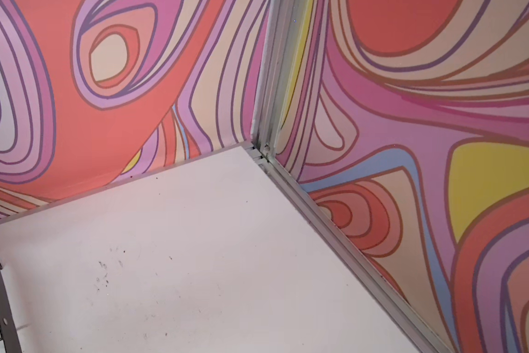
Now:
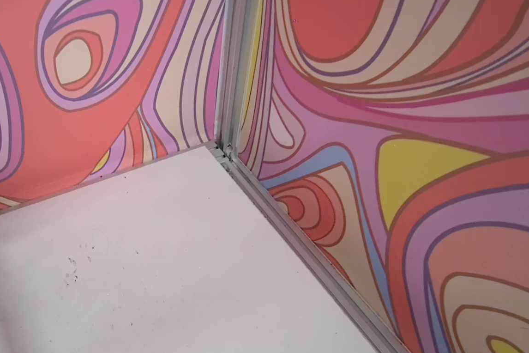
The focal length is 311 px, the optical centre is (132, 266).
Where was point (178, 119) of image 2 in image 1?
[214, 118]
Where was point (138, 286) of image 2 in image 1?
[172, 294]
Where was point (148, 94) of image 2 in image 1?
[184, 91]
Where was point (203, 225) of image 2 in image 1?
[241, 230]
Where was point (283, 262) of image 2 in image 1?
[330, 273]
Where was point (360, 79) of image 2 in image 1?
[432, 75]
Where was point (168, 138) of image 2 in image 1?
[202, 138]
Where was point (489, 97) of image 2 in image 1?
out of view
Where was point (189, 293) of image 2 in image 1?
[227, 303]
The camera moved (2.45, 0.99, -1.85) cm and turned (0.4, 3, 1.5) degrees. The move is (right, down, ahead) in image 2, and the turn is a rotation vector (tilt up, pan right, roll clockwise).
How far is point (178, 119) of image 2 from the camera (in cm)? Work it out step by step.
In image 1: (214, 118)
Lens distortion: small, but non-square pixels can throw off triangulation
Depth: about 58.3 cm
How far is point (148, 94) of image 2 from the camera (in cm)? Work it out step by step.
In image 1: (184, 91)
Lens distortion: small, but non-square pixels can throw off triangulation
Depth: about 53.6 cm
